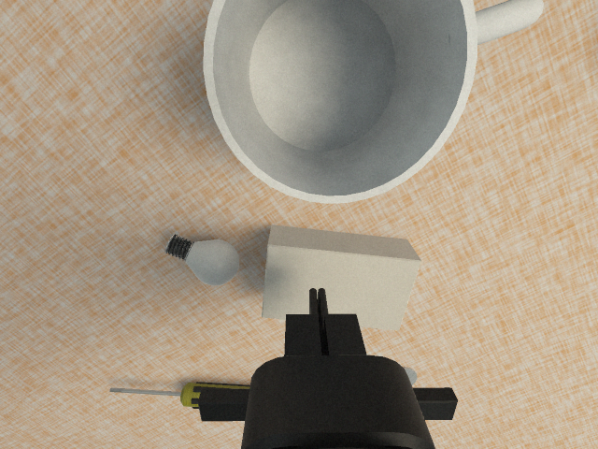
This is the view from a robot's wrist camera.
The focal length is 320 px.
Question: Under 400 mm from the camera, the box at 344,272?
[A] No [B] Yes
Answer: B

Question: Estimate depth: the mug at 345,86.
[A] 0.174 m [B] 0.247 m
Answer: A

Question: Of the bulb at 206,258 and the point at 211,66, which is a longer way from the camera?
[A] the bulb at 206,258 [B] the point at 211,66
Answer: A

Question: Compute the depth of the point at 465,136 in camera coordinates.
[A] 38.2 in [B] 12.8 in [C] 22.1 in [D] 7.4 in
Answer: D

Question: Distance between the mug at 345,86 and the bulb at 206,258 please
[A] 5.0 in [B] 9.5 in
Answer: A

